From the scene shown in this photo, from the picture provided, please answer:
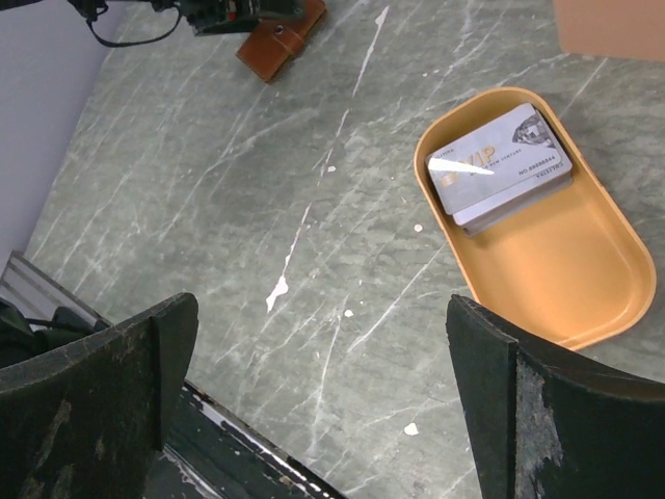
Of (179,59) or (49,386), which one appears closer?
(49,386)

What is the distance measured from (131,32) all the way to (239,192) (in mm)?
407

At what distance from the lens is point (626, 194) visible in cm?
30.5

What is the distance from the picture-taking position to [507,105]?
334mm

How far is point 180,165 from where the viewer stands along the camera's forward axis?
22.20 inches

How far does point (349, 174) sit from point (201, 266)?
0.20m

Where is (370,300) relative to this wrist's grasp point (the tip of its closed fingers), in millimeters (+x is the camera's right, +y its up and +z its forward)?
(36, -26, 238)

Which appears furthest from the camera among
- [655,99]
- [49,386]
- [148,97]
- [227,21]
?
[148,97]

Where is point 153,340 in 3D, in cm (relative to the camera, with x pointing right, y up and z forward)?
(-4.6, -2.3, 11.6)

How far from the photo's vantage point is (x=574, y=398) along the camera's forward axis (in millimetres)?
68

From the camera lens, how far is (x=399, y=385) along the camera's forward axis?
35.7 cm

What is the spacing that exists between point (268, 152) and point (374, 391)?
27.3 centimetres

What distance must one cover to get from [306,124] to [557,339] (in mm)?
313

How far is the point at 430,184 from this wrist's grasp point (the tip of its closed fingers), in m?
0.23

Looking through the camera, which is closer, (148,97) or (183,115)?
(183,115)

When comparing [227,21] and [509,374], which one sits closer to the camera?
[509,374]

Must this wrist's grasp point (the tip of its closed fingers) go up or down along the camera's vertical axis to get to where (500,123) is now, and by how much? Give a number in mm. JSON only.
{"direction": "up", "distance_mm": 111}

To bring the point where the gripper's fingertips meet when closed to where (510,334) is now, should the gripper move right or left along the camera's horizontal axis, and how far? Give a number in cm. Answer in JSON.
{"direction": "right", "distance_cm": 4.5}

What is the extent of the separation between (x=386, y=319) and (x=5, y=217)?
0.65m

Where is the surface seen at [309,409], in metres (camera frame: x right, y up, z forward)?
(-0.020, -0.139, 0.394)

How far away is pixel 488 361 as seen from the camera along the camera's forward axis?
0.10 m

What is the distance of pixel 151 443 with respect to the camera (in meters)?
0.11

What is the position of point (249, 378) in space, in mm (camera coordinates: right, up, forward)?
(-79, -124, 434)

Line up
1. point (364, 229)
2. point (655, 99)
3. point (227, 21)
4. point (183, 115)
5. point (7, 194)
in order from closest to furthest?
point (655, 99)
point (364, 229)
point (227, 21)
point (183, 115)
point (7, 194)

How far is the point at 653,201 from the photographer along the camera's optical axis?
0.30m

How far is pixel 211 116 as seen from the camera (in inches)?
21.78

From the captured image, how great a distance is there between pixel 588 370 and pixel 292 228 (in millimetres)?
382
